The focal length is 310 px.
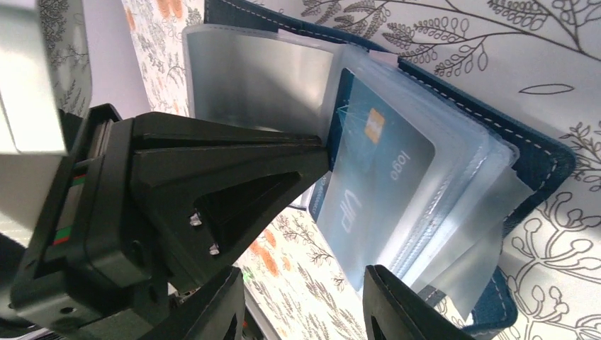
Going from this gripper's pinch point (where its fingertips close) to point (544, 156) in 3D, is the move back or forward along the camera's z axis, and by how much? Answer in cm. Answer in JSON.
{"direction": "back", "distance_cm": 1.8}

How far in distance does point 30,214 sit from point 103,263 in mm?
41

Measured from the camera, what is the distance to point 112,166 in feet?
0.342

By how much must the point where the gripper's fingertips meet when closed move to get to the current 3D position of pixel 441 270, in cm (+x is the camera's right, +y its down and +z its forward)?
(4.7, 0.0, 1.0)

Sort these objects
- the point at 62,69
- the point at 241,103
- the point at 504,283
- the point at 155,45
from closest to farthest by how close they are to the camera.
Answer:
the point at 62,69 → the point at 504,283 → the point at 241,103 → the point at 155,45

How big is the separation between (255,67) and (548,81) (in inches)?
4.22

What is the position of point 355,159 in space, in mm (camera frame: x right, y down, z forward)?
(21, -5, 121)

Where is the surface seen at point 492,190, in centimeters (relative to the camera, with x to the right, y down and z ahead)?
(5.2, 0.5, 8.2)

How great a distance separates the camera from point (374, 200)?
116 millimetres

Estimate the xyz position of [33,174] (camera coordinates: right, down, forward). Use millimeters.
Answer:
(-90, 1, 101)

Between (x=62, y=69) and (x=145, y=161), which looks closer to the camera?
(x=62, y=69)

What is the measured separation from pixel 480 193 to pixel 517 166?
0.038 ft

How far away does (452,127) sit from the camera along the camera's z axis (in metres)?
0.082

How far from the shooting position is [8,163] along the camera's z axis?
92mm

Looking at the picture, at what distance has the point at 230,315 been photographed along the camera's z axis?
0.264 feet

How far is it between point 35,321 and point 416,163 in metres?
0.117

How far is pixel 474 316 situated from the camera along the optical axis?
10.8 centimetres

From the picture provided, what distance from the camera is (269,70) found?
13.7cm

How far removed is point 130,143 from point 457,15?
117 mm

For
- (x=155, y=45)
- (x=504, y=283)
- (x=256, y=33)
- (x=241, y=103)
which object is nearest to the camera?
(x=504, y=283)

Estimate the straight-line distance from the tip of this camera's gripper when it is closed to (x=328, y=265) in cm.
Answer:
11.0

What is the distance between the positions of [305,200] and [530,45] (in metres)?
0.131

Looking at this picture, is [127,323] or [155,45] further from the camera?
[155,45]

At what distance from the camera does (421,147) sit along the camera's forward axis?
0.296ft

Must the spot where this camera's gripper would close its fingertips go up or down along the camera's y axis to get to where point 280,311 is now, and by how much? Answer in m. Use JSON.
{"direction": "down", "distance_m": 0.111}

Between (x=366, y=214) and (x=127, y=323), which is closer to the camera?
(x=127, y=323)

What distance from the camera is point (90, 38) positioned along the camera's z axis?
1.504 ft
